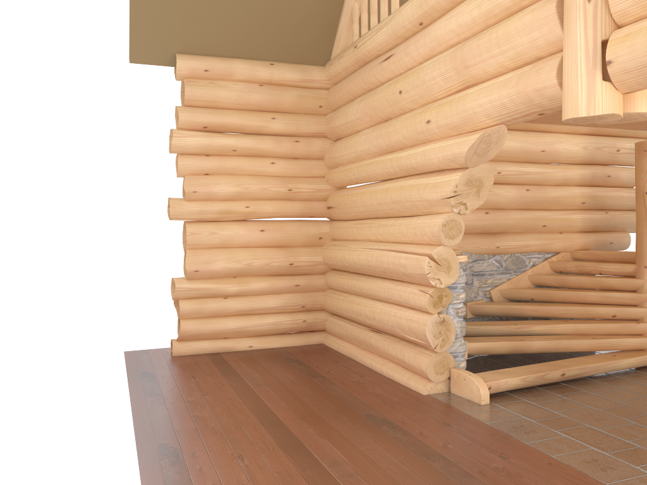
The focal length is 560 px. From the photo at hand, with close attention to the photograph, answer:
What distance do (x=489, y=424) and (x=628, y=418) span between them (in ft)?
4.39

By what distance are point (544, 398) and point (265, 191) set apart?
15.7ft

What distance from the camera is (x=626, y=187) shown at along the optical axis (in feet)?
29.0

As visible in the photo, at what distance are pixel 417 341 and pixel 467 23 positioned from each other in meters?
3.37

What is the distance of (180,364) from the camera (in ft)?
25.2

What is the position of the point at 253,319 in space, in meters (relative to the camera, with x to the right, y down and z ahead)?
(-1.07, 1.17, 8.56)

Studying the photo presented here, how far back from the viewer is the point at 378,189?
726cm

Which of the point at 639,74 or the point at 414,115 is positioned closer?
the point at 639,74

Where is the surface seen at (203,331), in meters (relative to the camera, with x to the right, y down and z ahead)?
(-1.76, 1.32, 8.25)

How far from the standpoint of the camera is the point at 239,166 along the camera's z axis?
8.39m

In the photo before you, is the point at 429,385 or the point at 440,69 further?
the point at 429,385

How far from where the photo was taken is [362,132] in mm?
7628

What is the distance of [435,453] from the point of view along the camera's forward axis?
4529 mm

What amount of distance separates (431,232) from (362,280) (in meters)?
1.85

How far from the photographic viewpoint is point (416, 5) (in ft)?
20.4

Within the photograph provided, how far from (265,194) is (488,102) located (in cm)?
427

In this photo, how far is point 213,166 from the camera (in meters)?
8.26

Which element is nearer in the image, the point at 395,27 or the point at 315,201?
the point at 395,27

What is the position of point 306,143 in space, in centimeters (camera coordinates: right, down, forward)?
(-27, -154, 867)

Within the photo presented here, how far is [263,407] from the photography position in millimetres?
5771

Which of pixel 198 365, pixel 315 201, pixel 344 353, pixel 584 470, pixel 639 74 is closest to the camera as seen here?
pixel 639 74

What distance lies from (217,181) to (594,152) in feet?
18.5

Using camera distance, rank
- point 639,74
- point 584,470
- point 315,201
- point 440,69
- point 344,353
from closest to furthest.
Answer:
point 639,74 < point 584,470 < point 440,69 < point 344,353 < point 315,201
